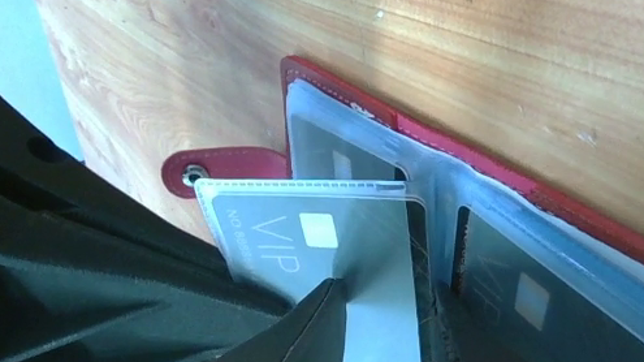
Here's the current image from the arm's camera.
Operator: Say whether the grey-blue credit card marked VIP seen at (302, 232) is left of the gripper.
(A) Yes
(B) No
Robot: A
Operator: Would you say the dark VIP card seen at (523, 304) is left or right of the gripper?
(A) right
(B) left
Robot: A
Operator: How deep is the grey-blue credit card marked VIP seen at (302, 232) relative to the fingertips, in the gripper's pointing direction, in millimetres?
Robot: 7 millimetres
